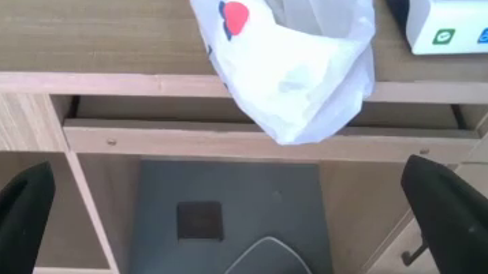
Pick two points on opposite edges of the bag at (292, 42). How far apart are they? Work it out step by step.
True size ~ 13.6 cm
Edges: (205, 42), (369, 42)
Size in pixels = 369 - 205 = 164 px
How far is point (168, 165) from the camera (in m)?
1.219
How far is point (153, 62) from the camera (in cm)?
44.7
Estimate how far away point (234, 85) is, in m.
0.365
